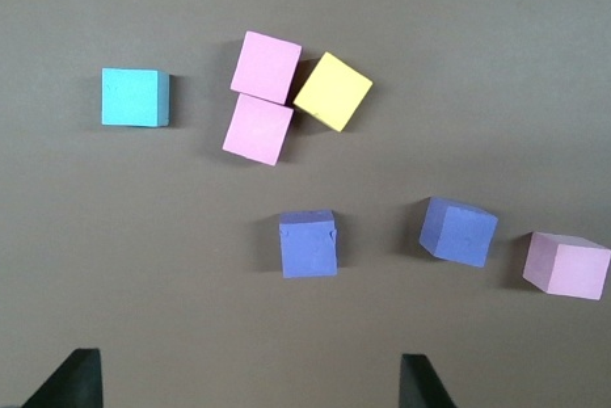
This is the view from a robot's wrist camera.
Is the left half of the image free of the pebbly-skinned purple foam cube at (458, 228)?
yes
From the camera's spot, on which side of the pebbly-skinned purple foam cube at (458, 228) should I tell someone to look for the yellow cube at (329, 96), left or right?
left
